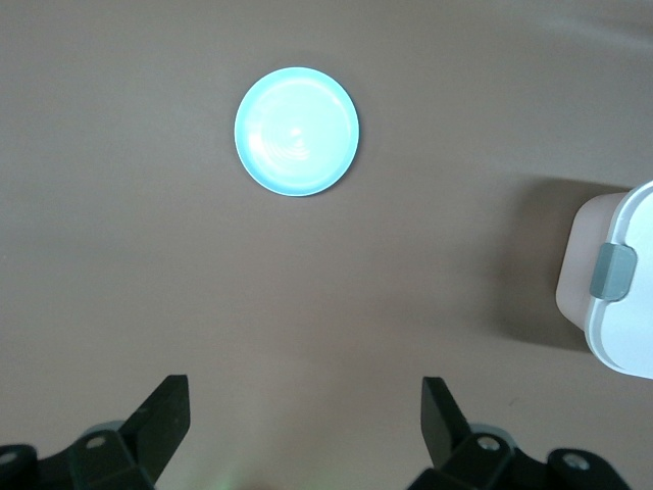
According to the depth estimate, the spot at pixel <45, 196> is 64.4 cm from the camera.
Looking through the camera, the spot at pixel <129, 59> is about 60.3 cm away.
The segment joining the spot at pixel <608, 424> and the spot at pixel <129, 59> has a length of 95.4 cm.
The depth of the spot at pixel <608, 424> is 63.6 cm.
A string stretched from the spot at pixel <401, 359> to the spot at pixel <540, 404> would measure 23.8 cm.
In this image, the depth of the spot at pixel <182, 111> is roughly 60.9 cm.
